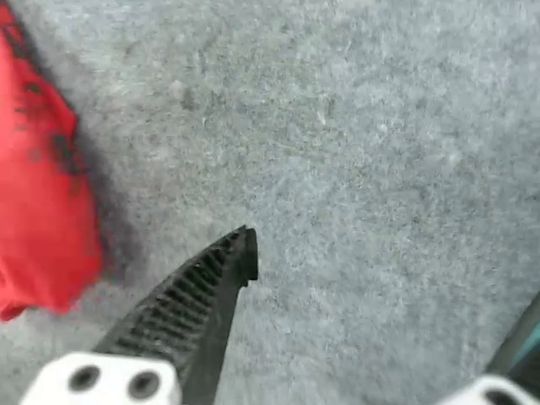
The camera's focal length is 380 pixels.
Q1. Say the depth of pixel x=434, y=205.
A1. 20.3 cm

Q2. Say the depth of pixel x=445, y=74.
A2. 20.5 cm

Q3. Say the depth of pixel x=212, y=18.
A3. 22.6 cm

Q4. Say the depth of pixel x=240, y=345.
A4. 21.6 cm

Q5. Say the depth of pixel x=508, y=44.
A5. 20.1 cm

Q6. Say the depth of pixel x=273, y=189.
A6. 21.6 cm

